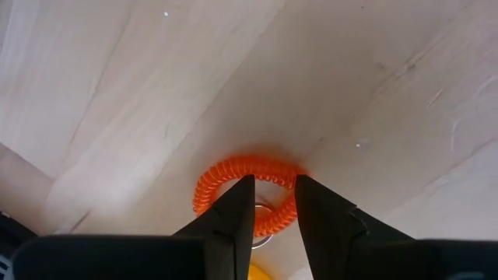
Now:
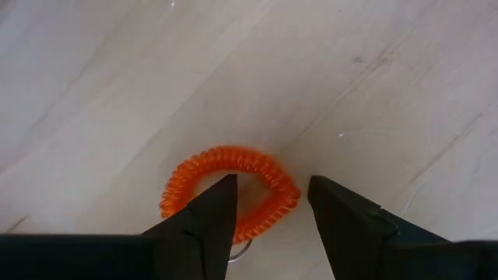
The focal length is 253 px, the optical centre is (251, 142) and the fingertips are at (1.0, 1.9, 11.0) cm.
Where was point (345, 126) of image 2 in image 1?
[363, 136]
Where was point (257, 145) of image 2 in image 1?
[276, 151]
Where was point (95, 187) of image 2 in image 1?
[138, 187]
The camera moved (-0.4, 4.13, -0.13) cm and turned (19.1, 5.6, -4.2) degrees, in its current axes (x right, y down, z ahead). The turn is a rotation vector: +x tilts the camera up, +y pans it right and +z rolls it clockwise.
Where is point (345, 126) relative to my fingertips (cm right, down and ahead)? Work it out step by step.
In image 1: (363, 136)
Lens distortion: small
Without the rotation = (363, 136) rotated by (-19.1, -5.6, 4.2) degrees = (337, 229)
Disparity in y = 229 - 126 = 103 px
Pixels from centre = 229 - 142 = 87 px
Depth = (focal length * move down - pixels from centre * move ahead) / disparity = (253 * 4.13 - 87 * (-0.13)) / 103 = (1044.89 - (-11.31)) / 103 = 1056.2 / 103 = 10.3 cm
Right of the camera = (x - centre x) * depth / focal length = (345 - 251) * 10.3 / 253 = 3.8 cm
Down from the camera = (y - centre y) * depth / focal length = (126 - 142) * 10.3 / 253 = -0.7 cm
Offset = (right, down, depth) - fingertips = (3.8, -0.7, 10.3) - (1.0, 1.9, 11.0) = (2.8, -2.6, -0.7) cm
Between the fingers? no
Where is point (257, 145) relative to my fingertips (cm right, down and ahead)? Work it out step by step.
In image 1: (276, 151)
Lens distortion: small
Without the rotation = (276, 151) rotated by (-19.1, -5.6, 4.2) degrees = (248, 241)
Disparity in y = 241 - 145 = 96 px
Pixels from centre = 241 - 142 = 99 px
Depth = (focal length * move down - pixels from centre * move ahead) / disparity = (253 * 4.13 - 99 * (-0.13)) / 96 = (1044.89 - (-12.87)) / 96 = 1057.76 / 96 = 11.0 cm
Right of the camera = (x - centre x) * depth / focal length = (257 - 251) * 11.0 / 253 = 0.3 cm
Down from the camera = (y - centre y) * depth / focal length = (145 - 142) * 11.0 / 253 = 0.1 cm
Offset = (right, down, depth) - fingertips = (0.3, 0.1, 11.0) - (1.0, 1.9, 11.0) = (-0.7, -1.8, 0.0) cm
Between the fingers? maybe
